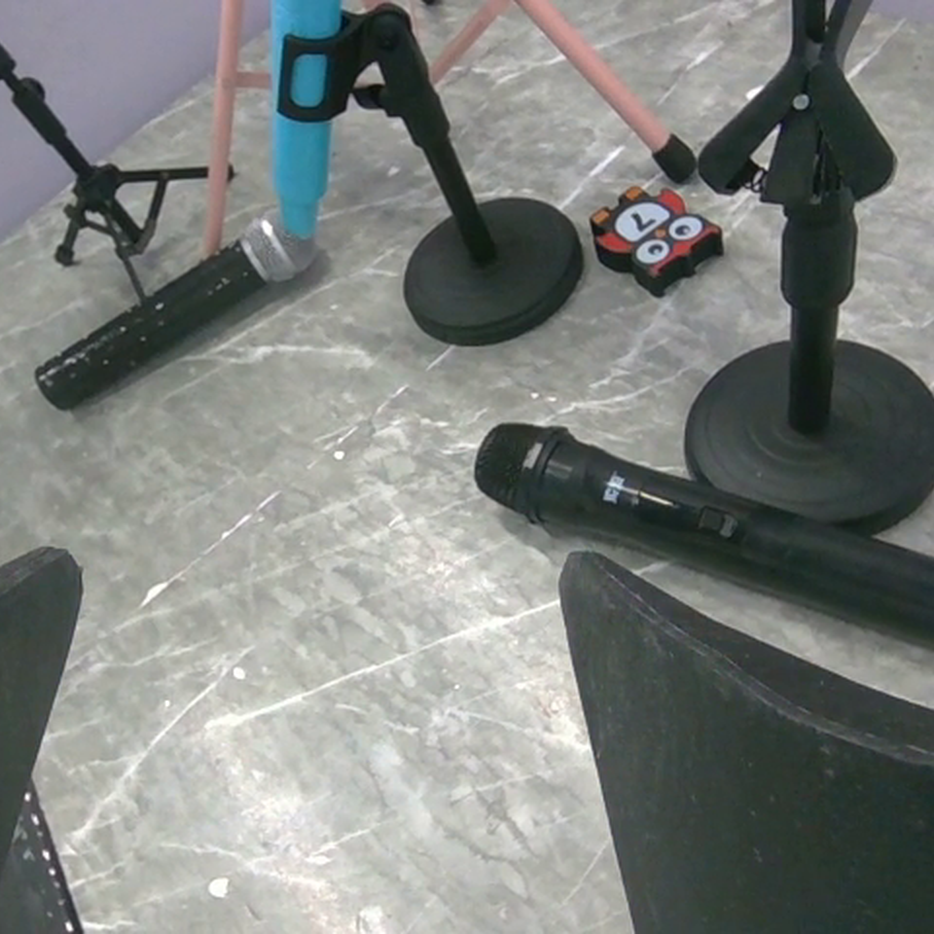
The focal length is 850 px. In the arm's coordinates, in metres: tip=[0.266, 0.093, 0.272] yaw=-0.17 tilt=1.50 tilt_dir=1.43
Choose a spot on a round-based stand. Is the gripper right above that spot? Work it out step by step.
Round-based stand: at (849, 475)
Spot straight below the gripper: (580, 852)
Offset right in the picture ≈ 0.143 m
Offset up in the picture ≈ 0.141 m
Picture right, in the arm's axes = (cos(yaw), sin(yaw)) = (cos(-0.17), sin(-0.17)) = (0.986, -0.169)
Picture up, in the arm's axes = (-sin(yaw), cos(yaw)) = (0.169, 0.986)
Move = offset right · picture right + offset up · picture up = 0.143 · (0.986, -0.169) + 0.141 · (0.169, 0.986) = (0.165, 0.115) m
Goal = tip + move = (0.266, 0.093) + (0.165, 0.115) = (0.431, 0.208) m
Distance to move = √(0.165² + 0.115²) = 0.201 m
Lined up (within 0.02 m)? 0.201 ≥ 0.02, so no
